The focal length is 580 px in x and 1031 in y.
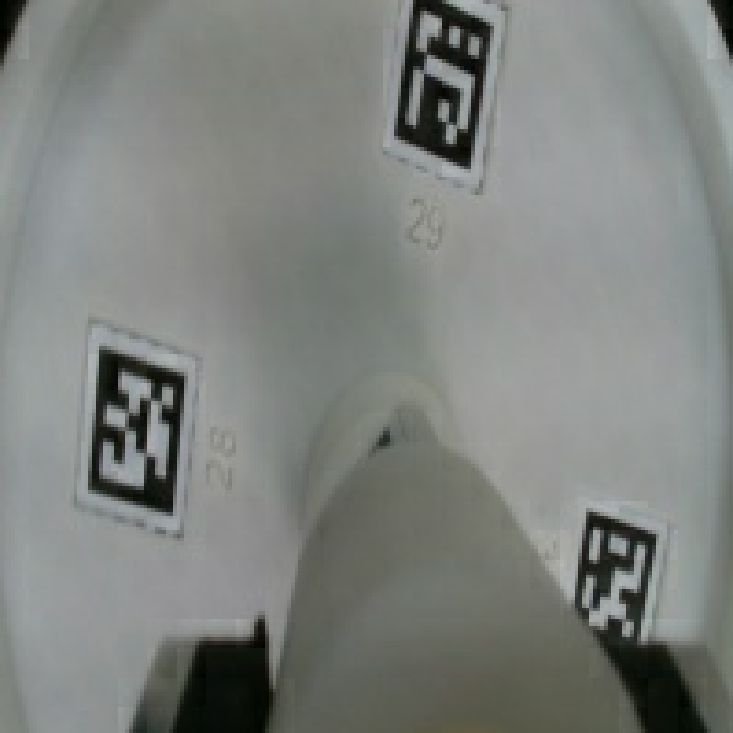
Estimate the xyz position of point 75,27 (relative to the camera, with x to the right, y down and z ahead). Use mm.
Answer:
(-62, -41, 129)

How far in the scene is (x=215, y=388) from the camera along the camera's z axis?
5.67 inches

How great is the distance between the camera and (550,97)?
0.144 metres

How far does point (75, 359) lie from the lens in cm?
14.0

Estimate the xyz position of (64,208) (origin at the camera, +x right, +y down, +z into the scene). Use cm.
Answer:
(-6.9, -2.0, 13.6)

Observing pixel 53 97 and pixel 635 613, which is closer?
pixel 53 97

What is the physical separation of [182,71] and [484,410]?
87mm

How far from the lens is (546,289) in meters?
0.150

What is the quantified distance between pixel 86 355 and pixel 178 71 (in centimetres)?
4.3

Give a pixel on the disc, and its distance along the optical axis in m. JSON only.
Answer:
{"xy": [303, 230], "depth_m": 0.142}

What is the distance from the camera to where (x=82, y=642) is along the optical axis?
0.480 ft

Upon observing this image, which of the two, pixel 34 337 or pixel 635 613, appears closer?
pixel 34 337

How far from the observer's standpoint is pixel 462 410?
0.151m

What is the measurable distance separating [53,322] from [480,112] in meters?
0.105

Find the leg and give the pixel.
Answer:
(432, 580)

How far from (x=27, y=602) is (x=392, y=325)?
0.314ft

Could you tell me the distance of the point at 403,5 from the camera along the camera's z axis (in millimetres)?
139

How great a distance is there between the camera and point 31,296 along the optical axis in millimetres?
138
